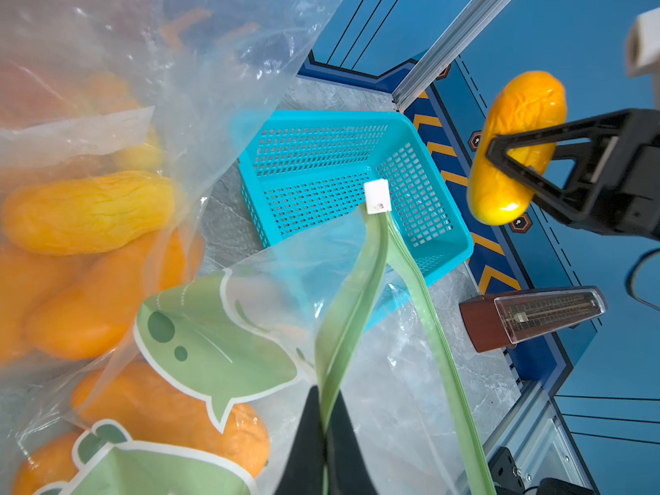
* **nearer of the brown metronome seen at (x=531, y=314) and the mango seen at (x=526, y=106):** The mango.
